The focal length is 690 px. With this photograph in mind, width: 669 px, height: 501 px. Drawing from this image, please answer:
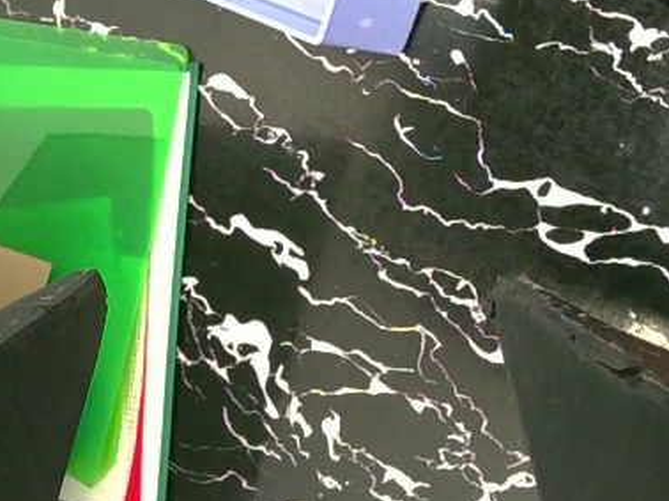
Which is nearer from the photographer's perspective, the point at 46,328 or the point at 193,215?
the point at 46,328

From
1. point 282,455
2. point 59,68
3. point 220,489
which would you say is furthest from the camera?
point 59,68

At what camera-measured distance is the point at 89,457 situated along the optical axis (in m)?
0.39

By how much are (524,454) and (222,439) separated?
0.16 m

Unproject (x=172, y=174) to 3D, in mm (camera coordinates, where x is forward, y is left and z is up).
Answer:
(365, 87, 41)

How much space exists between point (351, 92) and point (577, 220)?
114mm

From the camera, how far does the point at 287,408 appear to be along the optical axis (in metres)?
0.35

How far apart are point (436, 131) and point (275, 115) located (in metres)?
0.08

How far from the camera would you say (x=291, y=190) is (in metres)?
0.33

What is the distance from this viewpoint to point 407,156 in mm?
302

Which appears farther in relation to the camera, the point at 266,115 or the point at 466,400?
the point at 266,115

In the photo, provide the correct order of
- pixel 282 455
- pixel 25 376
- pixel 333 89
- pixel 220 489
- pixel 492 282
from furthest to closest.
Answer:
pixel 220 489 > pixel 282 455 > pixel 333 89 > pixel 492 282 > pixel 25 376

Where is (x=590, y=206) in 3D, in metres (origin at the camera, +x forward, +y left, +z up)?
(0.268, -0.098, 0.017)

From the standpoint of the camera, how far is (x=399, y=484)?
32.0 centimetres

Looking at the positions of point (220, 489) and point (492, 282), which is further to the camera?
point (220, 489)

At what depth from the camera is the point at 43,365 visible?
0.385 ft

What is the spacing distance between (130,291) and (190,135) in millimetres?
94

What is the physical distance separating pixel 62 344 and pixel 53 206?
309 millimetres

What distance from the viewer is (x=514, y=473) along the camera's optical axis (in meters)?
0.29

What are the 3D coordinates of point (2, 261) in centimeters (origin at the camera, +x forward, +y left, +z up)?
(42.1, 20.6, -0.7)

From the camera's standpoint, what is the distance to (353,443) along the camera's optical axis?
1.083ft

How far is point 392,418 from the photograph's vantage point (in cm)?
31.9

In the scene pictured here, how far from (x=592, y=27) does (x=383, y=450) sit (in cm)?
20.2
